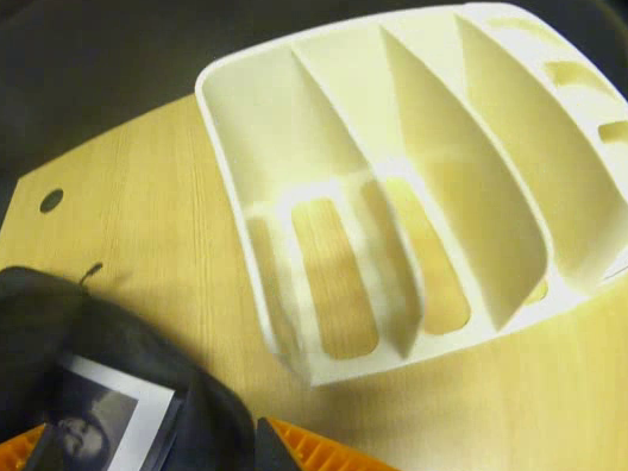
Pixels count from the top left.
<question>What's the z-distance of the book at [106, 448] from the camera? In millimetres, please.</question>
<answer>The estimated depth of the book at [106, 448] from the camera is 232 millimetres.</answer>
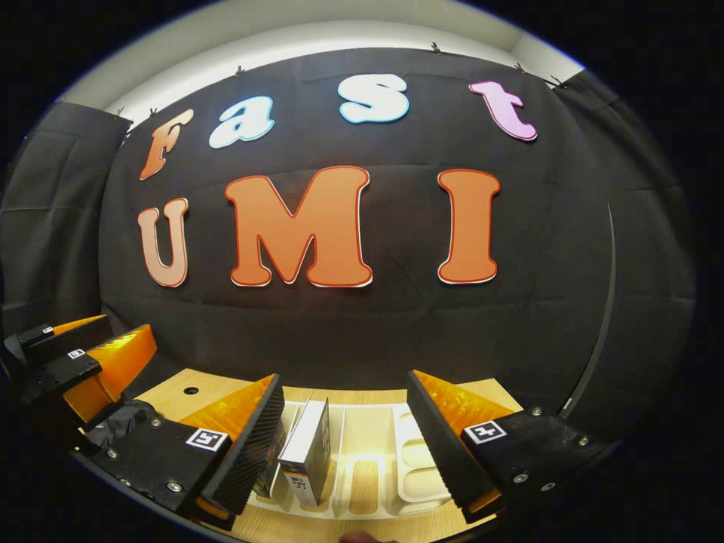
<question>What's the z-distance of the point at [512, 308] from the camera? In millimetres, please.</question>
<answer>The estimated depth of the point at [512, 308] from the camera is 540 millimetres.</answer>
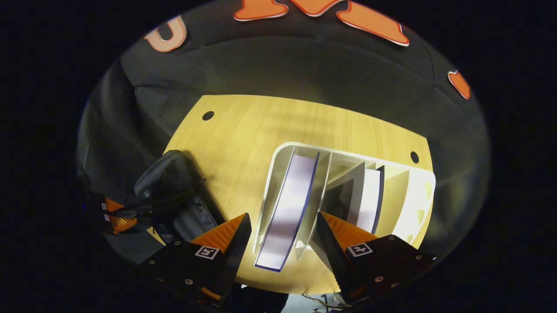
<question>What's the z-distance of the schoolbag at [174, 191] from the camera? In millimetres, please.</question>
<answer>The estimated depth of the schoolbag at [174, 191] from the camera is 316 millimetres.</answer>
